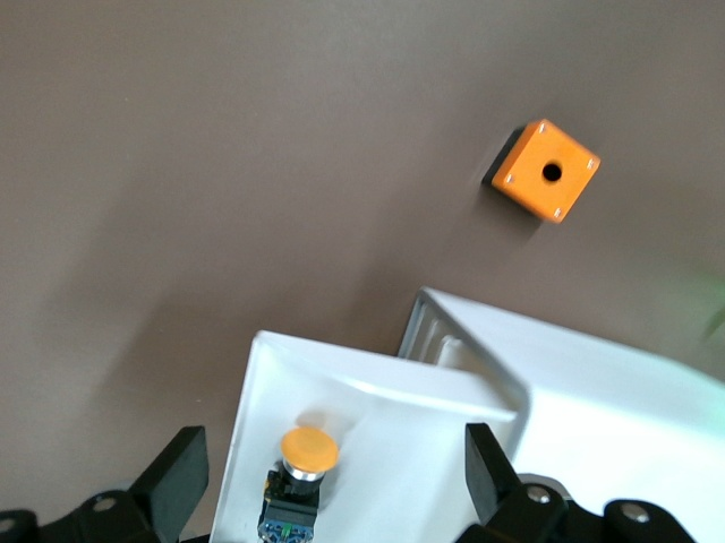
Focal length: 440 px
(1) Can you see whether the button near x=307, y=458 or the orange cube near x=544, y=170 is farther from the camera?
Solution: orange cube
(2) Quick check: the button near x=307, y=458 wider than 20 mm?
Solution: Yes
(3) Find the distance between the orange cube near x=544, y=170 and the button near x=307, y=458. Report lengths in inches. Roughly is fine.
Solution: 14
